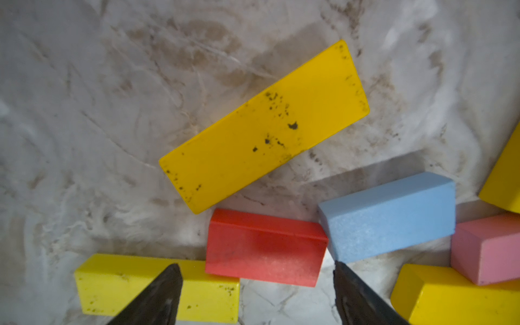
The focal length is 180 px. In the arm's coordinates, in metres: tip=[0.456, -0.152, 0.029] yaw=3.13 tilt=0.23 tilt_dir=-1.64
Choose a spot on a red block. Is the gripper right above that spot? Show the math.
Red block: at (264, 247)
Spot straight below the gripper: (256, 268)
Error right in the image ≈ 0.004 m
Error up in the image ≈ 0.012 m
Image right, in the arm's axes = (cos(yaw), sin(yaw)) = (cos(3.13), sin(3.13)) = (-1.000, 0.012)
Image up, in the arm's axes = (-sin(yaw), cos(yaw)) = (-0.012, -1.000)
Move = error right · image right + error up · image up = 0.004 · (-1.000, 0.012) + 0.012 · (-0.012, -1.000) = (-0.004, -0.012) m
Goal = tip + move = (0.456, -0.152) + (-0.004, -0.012) = (0.452, -0.164) m
Length of the move = √((-0.004)² + (-0.012)²) = 0.013 m
Lined up (within 0.02 m)? 0.013 < 0.02, so yes
